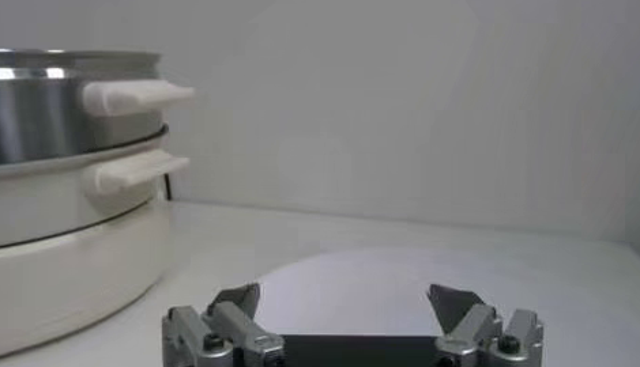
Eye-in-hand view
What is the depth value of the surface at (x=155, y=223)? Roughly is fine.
~410 millimeters

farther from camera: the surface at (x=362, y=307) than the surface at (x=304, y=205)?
no

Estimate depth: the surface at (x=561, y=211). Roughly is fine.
~552 millimeters

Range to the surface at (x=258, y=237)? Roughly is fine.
~554 millimeters

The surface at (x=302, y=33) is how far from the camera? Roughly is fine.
~588 millimeters

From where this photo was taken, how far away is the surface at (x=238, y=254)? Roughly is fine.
~499 millimeters

